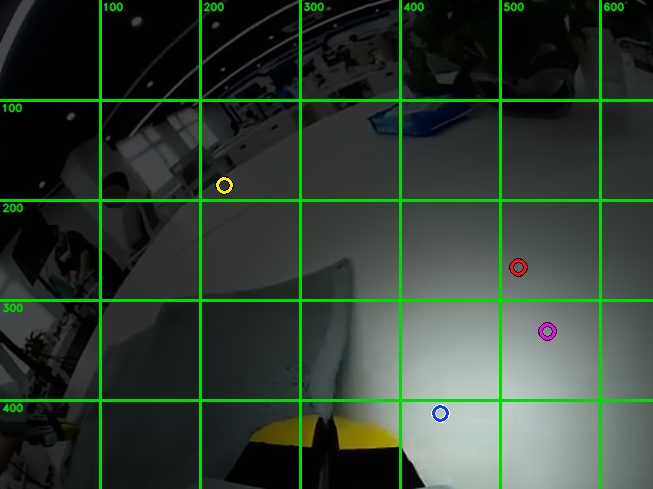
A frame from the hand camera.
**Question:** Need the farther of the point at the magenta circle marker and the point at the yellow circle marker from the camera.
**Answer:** point at the yellow circle marker

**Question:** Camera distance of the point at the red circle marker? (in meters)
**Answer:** 0.148

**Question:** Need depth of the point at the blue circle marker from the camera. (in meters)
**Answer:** 0.109

